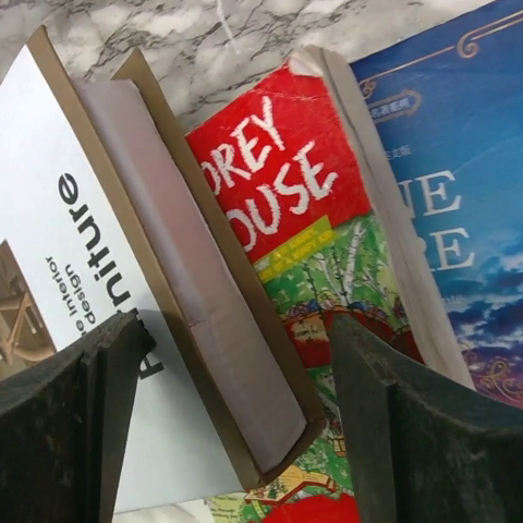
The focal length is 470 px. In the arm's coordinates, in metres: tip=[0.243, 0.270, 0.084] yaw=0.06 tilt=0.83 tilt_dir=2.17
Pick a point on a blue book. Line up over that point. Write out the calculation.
Blue book: pixel (503, 95)
Where the gripper would land: (250, 316)
Error right in the image ≈ 0.069 m
Error up in the image ≈ 0.068 m
Image right, in the arm's axes = (cos(yaw), sin(yaw)) = (cos(0.06), sin(0.06)) = (0.998, 0.060)
Image up, in the arm's axes = (-sin(yaw), cos(yaw)) = (-0.060, 0.998)
Move = error right × image right + error up × image up = 0.069 × (0.998, 0.060) + 0.068 × (-0.060, 0.998) = (0.065, 0.072) m
New position = tip + move = (0.243, 0.270) + (0.065, 0.072) = (0.308, 0.342) m
Distance to move = √(0.065² + 0.072²) = 0.097 m
Lined up before moving (within 0.02 m)? 0.097 ≥ 0.02, so no
